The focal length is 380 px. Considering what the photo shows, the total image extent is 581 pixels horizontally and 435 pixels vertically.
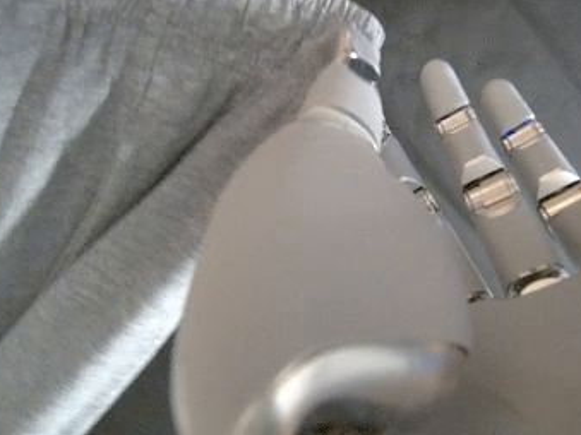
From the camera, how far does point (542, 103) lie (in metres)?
0.44

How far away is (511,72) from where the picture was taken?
1.415 feet

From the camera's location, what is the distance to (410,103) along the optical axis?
0.45 m

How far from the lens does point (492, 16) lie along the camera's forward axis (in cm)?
41.8

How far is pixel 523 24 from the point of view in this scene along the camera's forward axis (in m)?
0.42

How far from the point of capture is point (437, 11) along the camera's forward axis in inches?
16.66

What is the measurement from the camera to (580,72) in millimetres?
423

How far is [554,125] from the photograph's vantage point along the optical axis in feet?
1.45

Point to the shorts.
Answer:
(14,144)

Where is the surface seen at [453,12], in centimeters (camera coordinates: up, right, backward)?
(22.4, 19.5, -42.2)
